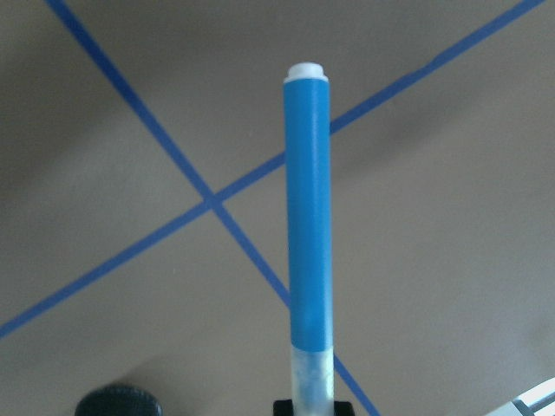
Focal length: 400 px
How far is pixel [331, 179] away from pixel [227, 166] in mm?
90 millimeters
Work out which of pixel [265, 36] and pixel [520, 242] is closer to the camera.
pixel [265, 36]
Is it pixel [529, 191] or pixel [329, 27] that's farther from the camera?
pixel [529, 191]
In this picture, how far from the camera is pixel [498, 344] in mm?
435 millimeters
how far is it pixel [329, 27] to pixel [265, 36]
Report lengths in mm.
50 millimeters
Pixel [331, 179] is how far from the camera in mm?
347 millimeters
